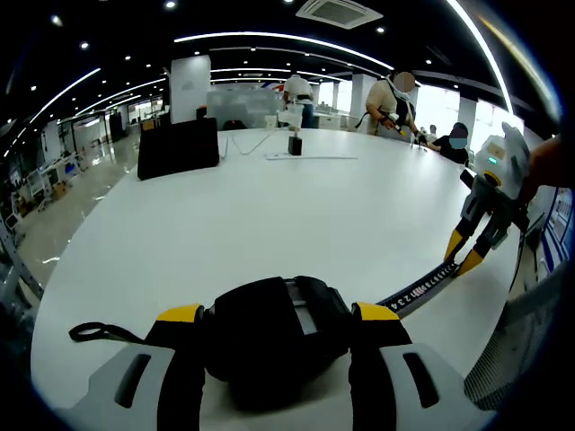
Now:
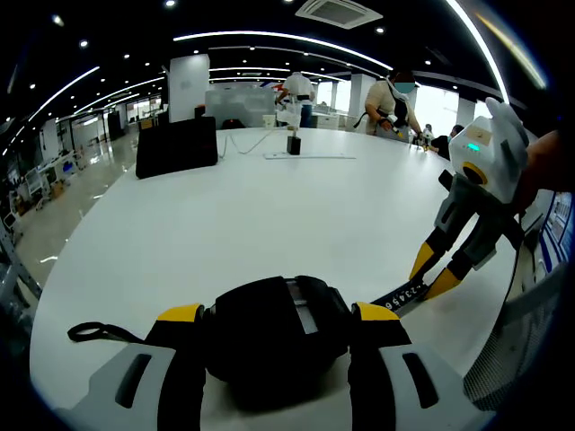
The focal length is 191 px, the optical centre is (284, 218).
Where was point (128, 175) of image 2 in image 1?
[130, 176]
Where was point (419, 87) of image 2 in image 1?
[420, 86]
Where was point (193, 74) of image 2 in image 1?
[194, 75]
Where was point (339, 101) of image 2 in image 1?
[340, 102]
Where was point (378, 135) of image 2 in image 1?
[380, 134]
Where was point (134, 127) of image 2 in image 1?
[136, 129]
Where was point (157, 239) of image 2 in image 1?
[159, 239]
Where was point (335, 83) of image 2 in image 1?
[336, 83]
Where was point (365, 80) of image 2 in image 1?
[366, 80]
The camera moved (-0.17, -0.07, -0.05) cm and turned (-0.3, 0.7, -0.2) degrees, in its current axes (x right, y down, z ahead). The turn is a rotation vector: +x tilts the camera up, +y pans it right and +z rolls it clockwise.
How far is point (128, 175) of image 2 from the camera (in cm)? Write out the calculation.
Same point in image 1: (130, 176)
Lens distortion: too large to triangulate
Estimated depth ≈ 43.2 cm
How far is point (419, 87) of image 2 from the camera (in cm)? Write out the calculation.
Same point in image 1: (420, 86)
Lens distortion: too large to triangulate
Estimated depth ≈ 350.3 cm
